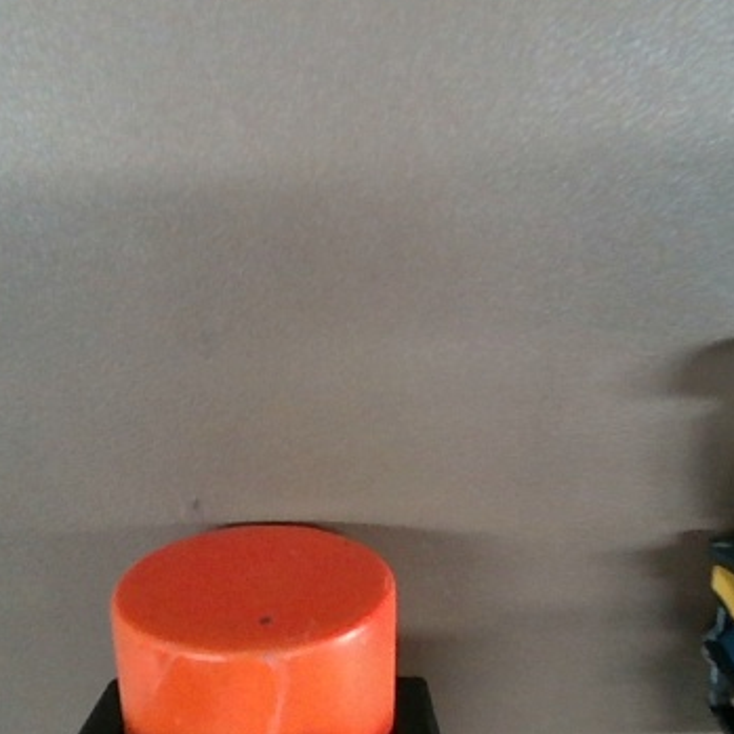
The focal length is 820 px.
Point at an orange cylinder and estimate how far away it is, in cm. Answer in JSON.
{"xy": [255, 631], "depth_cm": 11.4}
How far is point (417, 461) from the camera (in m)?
0.15
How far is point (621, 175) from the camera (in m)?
0.13
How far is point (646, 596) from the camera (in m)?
0.15
